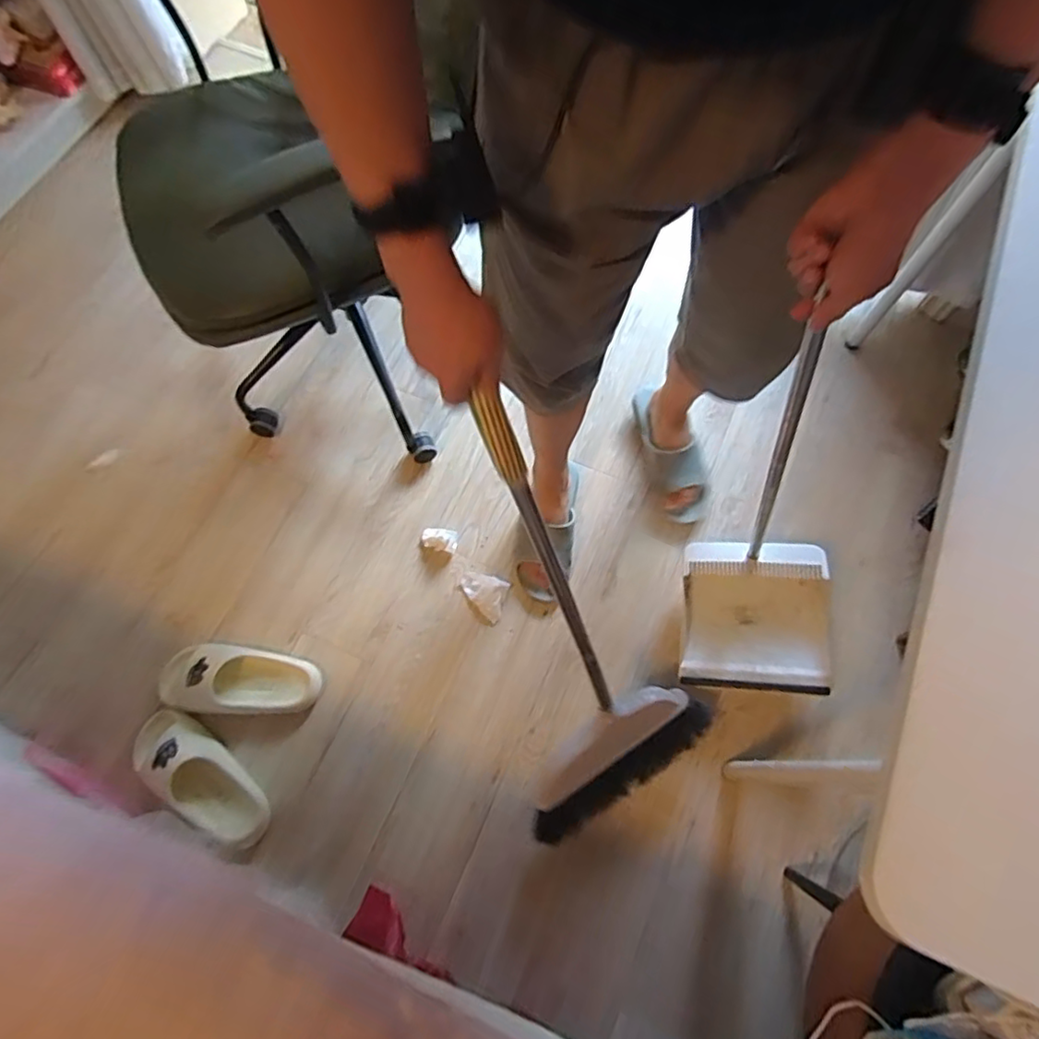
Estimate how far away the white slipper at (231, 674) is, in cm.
105.9
